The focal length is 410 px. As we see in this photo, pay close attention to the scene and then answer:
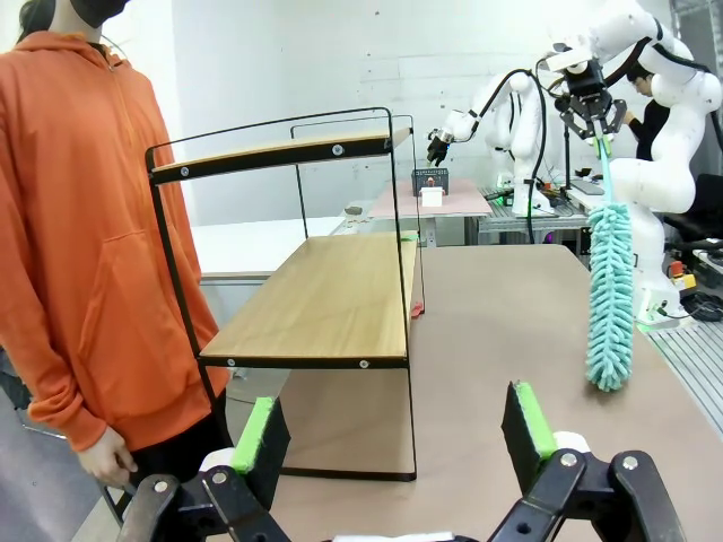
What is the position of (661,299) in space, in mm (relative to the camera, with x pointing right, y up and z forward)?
(738, -56, 824)

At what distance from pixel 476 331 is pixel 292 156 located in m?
0.49

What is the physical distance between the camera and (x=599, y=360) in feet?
1.53

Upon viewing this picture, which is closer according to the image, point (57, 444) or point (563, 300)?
point (563, 300)

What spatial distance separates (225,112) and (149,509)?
250.8cm

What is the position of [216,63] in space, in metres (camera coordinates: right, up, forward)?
(-0.852, 1.240, 2.056)

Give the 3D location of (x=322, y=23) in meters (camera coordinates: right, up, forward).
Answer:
(-0.357, 2.247, 3.135)

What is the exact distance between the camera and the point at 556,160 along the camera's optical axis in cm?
279.7

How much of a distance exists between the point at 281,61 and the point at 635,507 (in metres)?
3.75

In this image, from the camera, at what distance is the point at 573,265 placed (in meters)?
0.90

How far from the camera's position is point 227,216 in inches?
85.03

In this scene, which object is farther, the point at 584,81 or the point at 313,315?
the point at 584,81

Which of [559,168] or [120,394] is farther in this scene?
[559,168]

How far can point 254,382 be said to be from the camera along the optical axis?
6.861ft

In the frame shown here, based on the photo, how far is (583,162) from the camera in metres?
3.12

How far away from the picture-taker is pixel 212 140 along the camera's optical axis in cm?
208.8

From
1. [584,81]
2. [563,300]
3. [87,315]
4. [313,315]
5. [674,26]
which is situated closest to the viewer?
[313,315]

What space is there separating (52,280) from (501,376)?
2.058ft

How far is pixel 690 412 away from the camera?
0.40 meters

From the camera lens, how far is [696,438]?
353 mm

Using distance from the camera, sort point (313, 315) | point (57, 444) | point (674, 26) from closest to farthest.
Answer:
point (313, 315), point (57, 444), point (674, 26)

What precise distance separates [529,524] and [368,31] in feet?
12.34

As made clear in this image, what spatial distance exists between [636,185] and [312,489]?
0.89 metres
